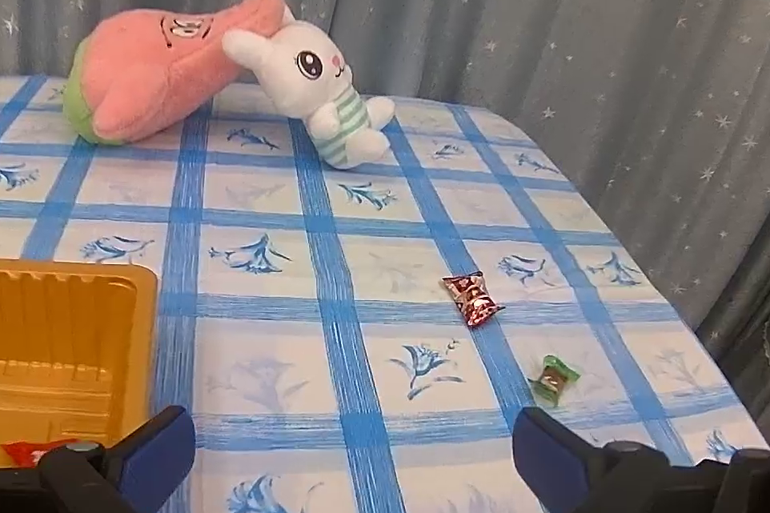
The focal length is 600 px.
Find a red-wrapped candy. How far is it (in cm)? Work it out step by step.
Position in the image: (473, 301)
Endpoints: (461, 275), (487, 321)
Apparent size = √((487 - 461)² + (321 - 275)²) = 53 px
Actual size ≈ 4.3 cm
Distance from the camera = focal length · actual size / apparent size = 600 · 4.3 / 53 = 48.7 cm
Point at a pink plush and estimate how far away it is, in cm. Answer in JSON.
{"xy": [163, 77], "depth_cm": 52.5}
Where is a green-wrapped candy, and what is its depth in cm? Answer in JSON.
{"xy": [553, 378], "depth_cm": 41.5}
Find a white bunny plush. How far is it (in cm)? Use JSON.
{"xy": [323, 93], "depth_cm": 55.6}
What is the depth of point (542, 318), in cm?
48.5
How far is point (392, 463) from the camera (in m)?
0.349
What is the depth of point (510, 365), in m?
0.436
